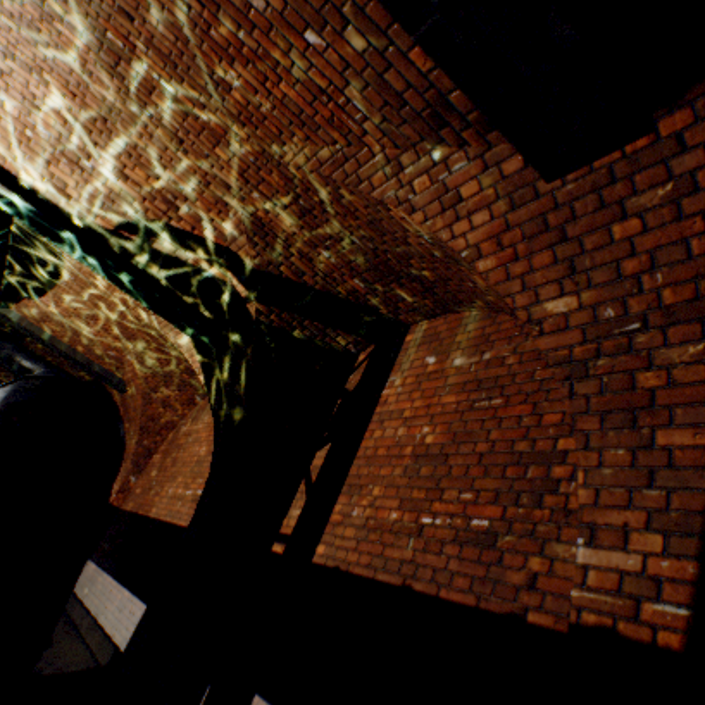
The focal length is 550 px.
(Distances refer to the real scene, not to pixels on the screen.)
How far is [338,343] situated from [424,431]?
1943mm

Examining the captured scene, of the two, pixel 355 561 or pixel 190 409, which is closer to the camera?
pixel 355 561

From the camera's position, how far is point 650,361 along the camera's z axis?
108 inches

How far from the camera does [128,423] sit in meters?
11.0

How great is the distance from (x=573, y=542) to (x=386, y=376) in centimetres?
269

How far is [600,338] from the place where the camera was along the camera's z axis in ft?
9.75

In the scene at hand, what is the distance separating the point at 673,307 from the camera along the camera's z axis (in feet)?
8.88

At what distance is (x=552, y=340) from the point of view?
3193mm

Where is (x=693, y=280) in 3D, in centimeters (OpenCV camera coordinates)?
(150, -32, 265)

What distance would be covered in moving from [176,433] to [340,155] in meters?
7.60

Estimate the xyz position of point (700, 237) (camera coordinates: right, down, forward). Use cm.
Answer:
(151, -51, 262)

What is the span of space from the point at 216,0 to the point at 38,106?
2516mm

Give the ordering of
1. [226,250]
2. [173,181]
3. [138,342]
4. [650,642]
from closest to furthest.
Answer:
[650,642] < [173,181] < [226,250] < [138,342]

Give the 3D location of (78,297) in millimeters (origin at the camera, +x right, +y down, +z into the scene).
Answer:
(-4541, -915, 8674)

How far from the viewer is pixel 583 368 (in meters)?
3.02

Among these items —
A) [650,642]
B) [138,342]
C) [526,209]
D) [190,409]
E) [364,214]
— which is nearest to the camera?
[650,642]

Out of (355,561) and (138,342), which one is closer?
(355,561)

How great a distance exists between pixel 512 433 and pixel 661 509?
4.28ft

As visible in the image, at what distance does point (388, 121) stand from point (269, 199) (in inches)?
64.5

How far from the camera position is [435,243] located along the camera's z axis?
13.4 ft

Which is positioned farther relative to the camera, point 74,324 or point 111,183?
point 74,324

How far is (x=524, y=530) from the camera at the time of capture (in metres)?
3.25

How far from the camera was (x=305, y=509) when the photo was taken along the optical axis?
5122mm
